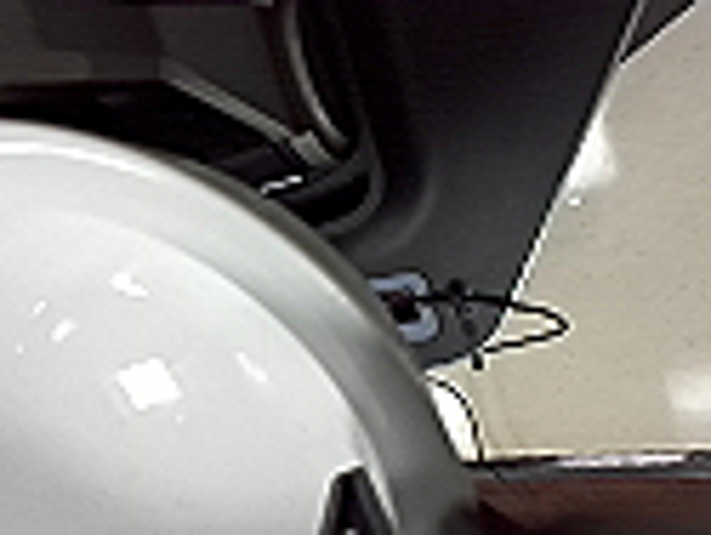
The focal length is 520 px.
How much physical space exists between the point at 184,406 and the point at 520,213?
267mm

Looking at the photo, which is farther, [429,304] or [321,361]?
[429,304]

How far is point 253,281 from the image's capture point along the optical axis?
0.107 m

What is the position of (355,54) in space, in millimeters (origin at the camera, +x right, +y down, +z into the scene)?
(0, -147, 354)

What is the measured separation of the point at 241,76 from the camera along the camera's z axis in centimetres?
27.3

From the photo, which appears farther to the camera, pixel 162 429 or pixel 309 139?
pixel 309 139

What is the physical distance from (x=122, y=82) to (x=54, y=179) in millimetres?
89

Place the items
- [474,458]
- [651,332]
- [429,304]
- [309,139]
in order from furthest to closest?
[474,458] > [651,332] > [429,304] > [309,139]

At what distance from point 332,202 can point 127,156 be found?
288mm

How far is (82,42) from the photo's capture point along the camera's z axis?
160 millimetres

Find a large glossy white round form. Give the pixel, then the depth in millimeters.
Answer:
[99,355], 149 millimeters

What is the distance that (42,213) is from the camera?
0.389 ft

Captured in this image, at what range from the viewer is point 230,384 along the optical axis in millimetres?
146

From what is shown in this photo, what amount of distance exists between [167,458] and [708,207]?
0.656 metres

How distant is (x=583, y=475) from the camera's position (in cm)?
79.3

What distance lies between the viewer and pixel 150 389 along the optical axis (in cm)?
15.2

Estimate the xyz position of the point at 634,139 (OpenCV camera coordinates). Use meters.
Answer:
(0.314, -0.145, 0.607)

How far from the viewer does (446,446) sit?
0.110 meters
